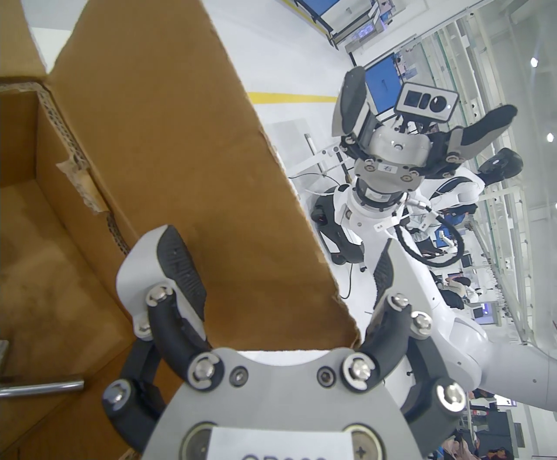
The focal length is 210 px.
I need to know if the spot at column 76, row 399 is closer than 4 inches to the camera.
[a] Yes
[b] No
b
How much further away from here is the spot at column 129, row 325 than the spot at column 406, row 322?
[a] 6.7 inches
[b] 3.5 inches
a
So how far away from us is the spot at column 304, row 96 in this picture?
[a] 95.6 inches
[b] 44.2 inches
a
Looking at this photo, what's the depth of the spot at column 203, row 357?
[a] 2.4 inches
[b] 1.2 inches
a
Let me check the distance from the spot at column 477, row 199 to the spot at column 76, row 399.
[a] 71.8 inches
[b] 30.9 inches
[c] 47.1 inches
a
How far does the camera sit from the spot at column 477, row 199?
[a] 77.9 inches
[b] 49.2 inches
b
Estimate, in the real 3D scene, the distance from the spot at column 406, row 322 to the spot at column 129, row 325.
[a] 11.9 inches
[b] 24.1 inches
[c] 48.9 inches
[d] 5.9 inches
a
